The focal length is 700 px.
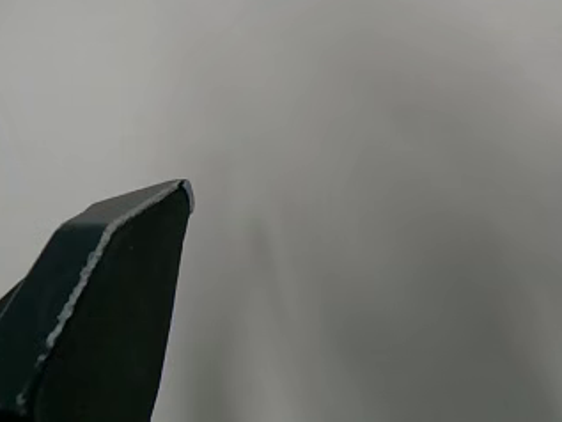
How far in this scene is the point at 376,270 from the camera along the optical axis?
125mm

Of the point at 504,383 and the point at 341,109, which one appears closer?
the point at 504,383

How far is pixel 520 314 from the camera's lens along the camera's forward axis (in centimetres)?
11.2

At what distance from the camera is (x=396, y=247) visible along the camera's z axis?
12.5 cm

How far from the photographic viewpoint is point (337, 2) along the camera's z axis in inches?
6.05

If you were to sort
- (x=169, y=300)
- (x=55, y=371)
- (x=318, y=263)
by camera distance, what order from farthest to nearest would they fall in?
1. (x=318, y=263)
2. (x=169, y=300)
3. (x=55, y=371)

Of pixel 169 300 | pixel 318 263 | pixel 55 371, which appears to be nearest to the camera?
pixel 55 371

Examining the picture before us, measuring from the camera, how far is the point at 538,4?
130mm

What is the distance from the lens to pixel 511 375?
0.110 meters

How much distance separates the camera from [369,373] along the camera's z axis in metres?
0.120

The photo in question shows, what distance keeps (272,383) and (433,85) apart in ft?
0.211

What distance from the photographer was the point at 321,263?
13.0 cm

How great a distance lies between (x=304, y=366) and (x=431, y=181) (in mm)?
40

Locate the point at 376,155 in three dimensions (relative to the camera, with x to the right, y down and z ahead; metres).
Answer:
(0.018, -0.011, 0.133)

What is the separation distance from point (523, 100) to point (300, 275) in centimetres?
5.3

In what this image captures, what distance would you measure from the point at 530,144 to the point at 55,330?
3.47 inches

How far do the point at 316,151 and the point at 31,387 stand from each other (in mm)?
86

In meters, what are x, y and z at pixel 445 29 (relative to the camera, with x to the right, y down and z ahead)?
(0.034, -0.038, 0.138)

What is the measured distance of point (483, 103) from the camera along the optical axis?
0.418ft

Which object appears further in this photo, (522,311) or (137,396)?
(522,311)

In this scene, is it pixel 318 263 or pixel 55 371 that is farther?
pixel 318 263

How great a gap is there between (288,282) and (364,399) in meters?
0.026

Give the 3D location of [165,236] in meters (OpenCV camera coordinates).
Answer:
(-0.015, 0.003, 0.095)
